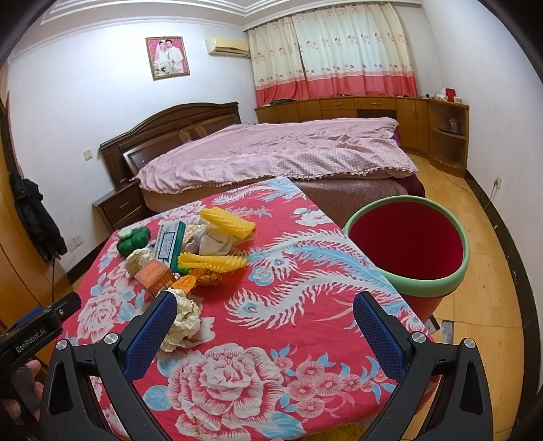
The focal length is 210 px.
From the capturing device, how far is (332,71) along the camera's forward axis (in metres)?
2.412

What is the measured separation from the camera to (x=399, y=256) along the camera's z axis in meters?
0.430

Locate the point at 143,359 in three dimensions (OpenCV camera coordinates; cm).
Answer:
(-5.3, 5.5, 6.6)

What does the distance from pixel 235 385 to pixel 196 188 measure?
1.124 metres

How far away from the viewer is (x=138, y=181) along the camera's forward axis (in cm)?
154.0

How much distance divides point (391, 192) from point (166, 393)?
2.605 ft

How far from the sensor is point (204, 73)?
218.6 cm

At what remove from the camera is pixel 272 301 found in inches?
9.19

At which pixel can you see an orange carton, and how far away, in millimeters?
(156, 276), 244 millimeters

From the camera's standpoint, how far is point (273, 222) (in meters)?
0.377

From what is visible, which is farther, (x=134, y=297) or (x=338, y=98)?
(x=338, y=98)

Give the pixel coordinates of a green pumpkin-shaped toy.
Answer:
[132, 239]

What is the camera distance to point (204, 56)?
208.0 centimetres

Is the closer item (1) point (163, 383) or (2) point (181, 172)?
(1) point (163, 383)

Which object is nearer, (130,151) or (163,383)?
(163,383)

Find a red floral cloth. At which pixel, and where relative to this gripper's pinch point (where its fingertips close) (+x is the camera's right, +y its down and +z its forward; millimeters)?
(305,271), offset (48, 13, 129)

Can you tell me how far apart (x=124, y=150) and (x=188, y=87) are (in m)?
1.209

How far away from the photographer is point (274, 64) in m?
2.685

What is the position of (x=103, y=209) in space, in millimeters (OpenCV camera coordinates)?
(-1331, -190, 1325)

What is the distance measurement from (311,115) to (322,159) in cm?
249.6
